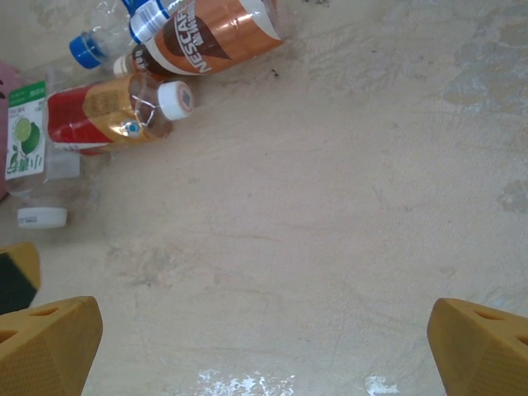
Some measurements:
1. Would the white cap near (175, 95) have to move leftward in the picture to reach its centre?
no
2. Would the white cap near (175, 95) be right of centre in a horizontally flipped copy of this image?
yes
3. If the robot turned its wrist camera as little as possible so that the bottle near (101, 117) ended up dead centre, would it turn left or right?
left
